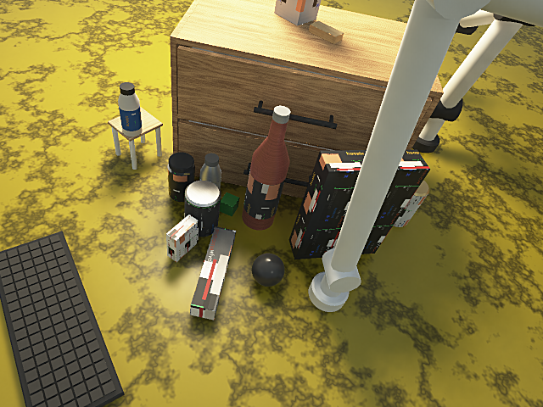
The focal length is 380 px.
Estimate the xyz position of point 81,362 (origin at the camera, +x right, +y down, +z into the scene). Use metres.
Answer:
(-0.310, 0.259, 0.608)

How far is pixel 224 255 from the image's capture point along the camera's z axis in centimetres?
76.4

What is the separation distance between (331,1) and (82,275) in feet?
5.799

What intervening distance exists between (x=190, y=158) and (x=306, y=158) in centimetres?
25.8

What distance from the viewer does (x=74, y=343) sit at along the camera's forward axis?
2.049ft

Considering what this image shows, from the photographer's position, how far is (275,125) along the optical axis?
68.5cm

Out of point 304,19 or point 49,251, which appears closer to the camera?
point 49,251

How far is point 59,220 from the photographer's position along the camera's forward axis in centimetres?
79.6

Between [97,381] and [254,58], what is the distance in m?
0.615

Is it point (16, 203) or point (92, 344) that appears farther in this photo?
point (16, 203)

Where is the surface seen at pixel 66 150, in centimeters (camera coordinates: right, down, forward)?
(-51.3, -13.3, 93.4)

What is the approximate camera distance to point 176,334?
2.239 ft

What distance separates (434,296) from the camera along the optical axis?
0.836m

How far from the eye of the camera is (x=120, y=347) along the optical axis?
0.651 m

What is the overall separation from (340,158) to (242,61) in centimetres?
25.6

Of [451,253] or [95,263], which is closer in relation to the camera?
[95,263]

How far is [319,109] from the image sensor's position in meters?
0.757

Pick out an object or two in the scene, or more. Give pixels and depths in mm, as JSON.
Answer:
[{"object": "box", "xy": [182, 237], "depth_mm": 742}, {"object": "cube", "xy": [229, 204], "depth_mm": 862}, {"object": "jar", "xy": [180, 175], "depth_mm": 817}]
